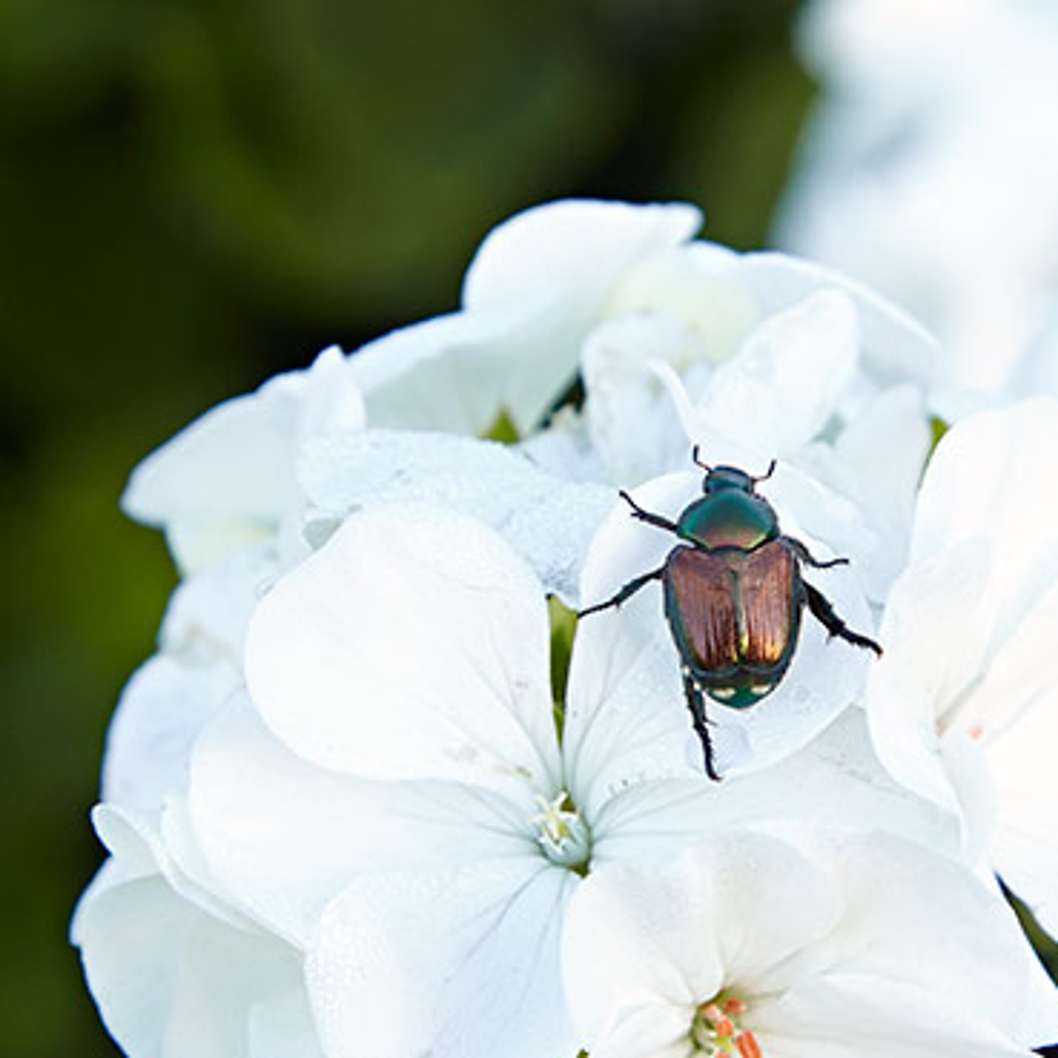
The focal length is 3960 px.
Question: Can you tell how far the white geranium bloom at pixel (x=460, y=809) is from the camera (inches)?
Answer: 7.6

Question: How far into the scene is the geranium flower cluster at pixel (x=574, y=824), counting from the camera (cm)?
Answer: 19.5

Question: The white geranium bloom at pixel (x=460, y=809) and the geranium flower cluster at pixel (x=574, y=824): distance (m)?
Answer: 0.006

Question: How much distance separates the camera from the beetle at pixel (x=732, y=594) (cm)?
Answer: 18.3

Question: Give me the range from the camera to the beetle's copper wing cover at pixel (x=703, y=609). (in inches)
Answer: 7.3

